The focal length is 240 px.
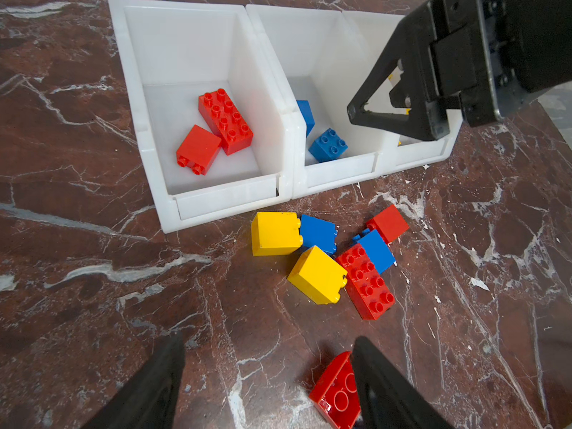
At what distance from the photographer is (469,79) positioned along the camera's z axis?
134 mm

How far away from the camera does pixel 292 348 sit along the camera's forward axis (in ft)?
0.724

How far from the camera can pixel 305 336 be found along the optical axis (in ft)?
0.748

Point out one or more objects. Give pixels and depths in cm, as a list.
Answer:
- red lego (334, 393): 19.9 cm

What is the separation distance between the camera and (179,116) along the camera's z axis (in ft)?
0.846

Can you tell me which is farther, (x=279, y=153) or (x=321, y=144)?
(x=321, y=144)

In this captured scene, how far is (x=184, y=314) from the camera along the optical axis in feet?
0.655

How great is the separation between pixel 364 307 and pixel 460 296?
14.5 cm

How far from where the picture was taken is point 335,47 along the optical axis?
0.295 m

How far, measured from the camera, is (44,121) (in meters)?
0.211

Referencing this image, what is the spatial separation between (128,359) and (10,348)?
0.078m

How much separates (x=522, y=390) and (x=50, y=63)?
60.5cm

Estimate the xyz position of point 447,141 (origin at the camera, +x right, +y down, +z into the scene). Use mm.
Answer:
(205, -88, 325)

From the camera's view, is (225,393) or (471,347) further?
(471,347)

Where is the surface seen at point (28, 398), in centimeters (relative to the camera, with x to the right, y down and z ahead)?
(-17.6, 11.7, 15.1)

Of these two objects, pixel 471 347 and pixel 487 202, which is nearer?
pixel 471 347

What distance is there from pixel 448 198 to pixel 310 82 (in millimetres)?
249

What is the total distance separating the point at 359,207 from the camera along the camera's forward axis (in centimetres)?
30.1
